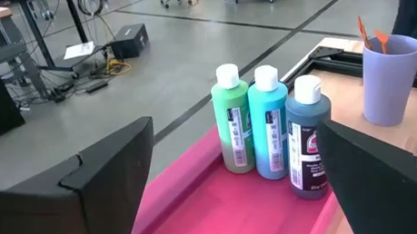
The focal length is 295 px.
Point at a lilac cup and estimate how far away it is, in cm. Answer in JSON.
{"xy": [389, 79], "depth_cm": 42.7}
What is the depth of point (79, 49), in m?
3.235
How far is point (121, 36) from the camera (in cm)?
326.6
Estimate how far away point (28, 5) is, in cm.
267.5
